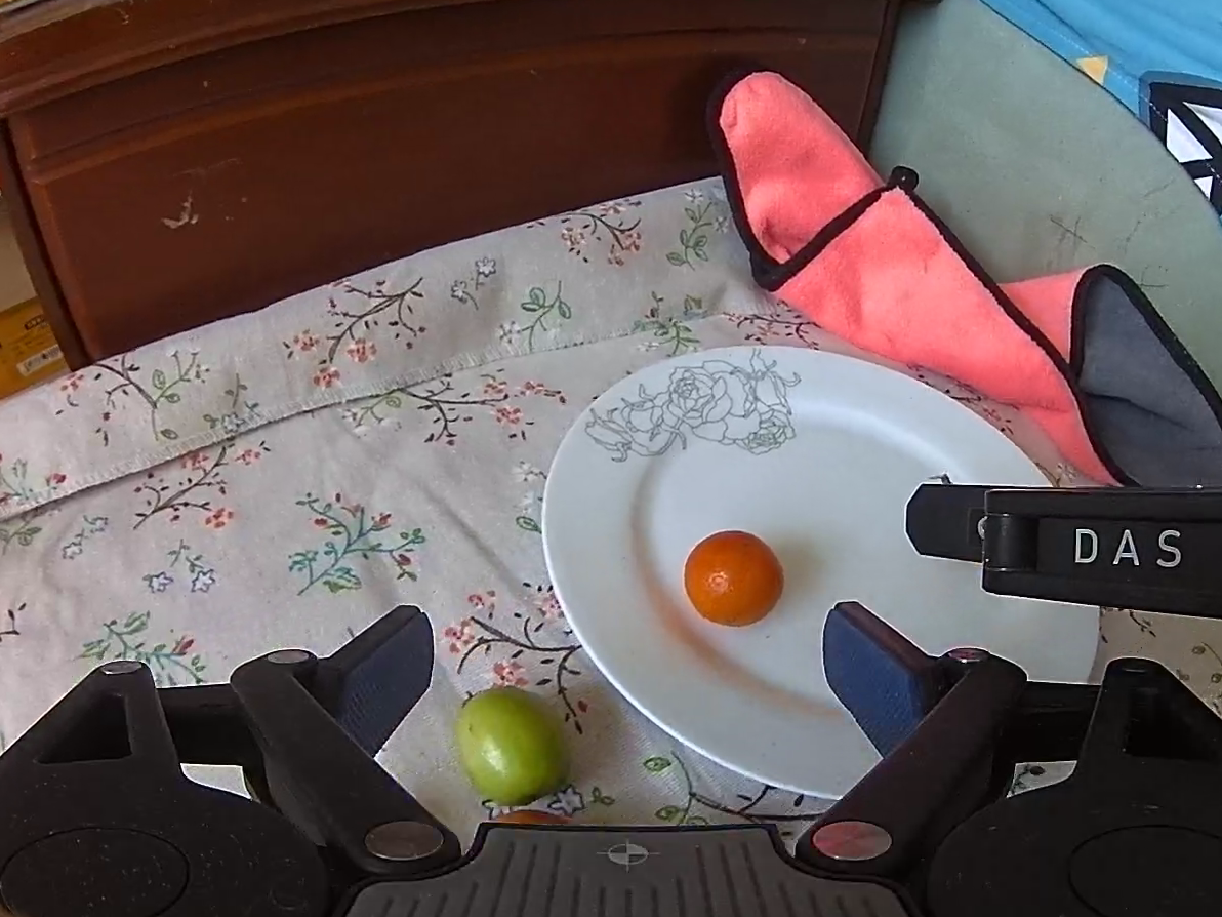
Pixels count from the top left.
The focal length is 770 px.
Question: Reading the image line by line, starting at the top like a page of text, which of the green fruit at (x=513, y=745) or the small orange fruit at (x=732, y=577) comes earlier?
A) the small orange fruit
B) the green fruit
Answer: A

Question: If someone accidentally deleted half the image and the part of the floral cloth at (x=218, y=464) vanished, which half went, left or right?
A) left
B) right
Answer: A

